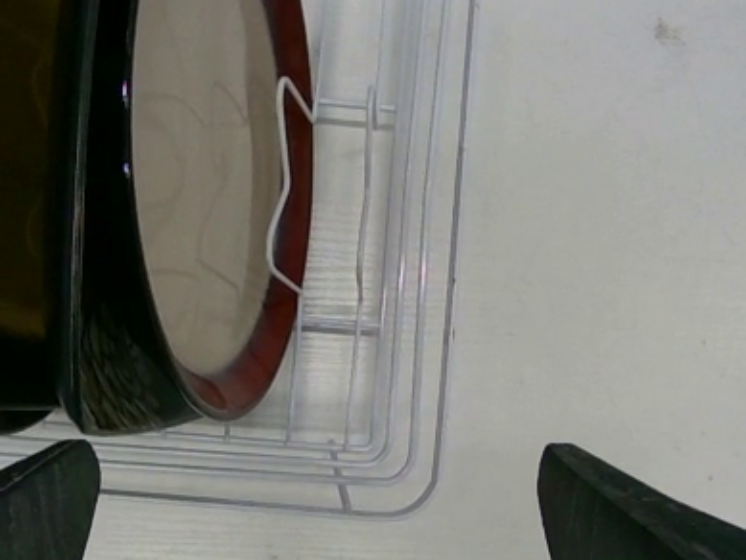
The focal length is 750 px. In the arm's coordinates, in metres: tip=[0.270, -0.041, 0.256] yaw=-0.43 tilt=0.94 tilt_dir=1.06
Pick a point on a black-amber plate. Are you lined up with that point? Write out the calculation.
Black-amber plate: pixel (181, 46)
Spot straight below the gripper: (283, 425)
Gap right in the picture ≈ -0.038 m
Gap up in the picture ≈ 0.124 m
Picture right, in the arm's axes = (cos(yaw), sin(yaw)) = (cos(-0.43), sin(-0.43)) = (0.909, -0.417)
Picture up, in the arm's axes = (-sin(yaw), cos(yaw)) = (0.417, 0.909)
Move = gap right × picture right + gap up × picture up = -0.038 × (0.909, -0.417) + 0.124 × (0.417, 0.909) = (0.017, 0.129) m
New position = tip + move = (0.270, -0.041) + (0.017, 0.129) = (0.287, 0.088) m
Length of the move = √(0.017² + 0.129²) = 0.130 m
Lined up (within 0.02 m)? 0.130 ≥ 0.02, so no
